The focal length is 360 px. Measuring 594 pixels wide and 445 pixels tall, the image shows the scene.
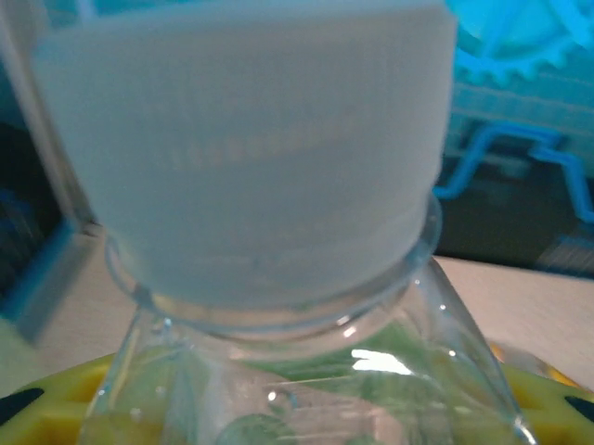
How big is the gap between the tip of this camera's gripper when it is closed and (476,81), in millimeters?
538

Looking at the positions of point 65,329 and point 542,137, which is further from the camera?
point 542,137

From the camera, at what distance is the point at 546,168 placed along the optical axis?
1.958ft

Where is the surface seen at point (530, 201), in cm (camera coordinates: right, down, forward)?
(42.0, -3.7, 64.3)

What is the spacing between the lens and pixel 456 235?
2.311 ft

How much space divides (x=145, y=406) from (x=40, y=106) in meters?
0.612

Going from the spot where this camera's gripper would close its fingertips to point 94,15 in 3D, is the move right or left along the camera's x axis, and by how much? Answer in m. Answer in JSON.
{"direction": "left", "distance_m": 0.265}

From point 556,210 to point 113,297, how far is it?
777 millimetres

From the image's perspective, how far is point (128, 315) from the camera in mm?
536

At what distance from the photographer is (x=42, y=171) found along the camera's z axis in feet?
1.875

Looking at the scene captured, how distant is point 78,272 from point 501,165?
717 millimetres

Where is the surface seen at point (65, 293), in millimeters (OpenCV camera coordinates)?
(-355, 110, 548)

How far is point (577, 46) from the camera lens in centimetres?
47.1

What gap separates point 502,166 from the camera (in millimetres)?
597

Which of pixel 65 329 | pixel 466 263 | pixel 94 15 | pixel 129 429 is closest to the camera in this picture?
pixel 129 429

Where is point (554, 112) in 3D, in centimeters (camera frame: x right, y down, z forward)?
(38.3, -16.3, 53.2)

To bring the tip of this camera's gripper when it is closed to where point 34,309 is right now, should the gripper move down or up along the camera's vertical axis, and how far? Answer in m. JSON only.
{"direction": "down", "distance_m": 0.095}

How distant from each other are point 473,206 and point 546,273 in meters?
0.260

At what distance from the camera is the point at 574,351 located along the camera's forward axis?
61.7cm

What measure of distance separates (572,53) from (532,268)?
0.449 m

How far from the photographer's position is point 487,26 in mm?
460

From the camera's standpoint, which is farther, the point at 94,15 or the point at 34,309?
the point at 34,309

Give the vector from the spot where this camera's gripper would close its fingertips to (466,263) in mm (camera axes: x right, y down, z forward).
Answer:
(344, 51, 640)

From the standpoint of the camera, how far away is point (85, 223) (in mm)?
677

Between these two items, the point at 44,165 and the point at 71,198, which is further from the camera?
the point at 71,198

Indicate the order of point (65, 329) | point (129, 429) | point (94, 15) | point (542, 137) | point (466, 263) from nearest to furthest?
point (129, 429), point (94, 15), point (65, 329), point (542, 137), point (466, 263)

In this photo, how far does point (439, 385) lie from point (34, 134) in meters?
0.652
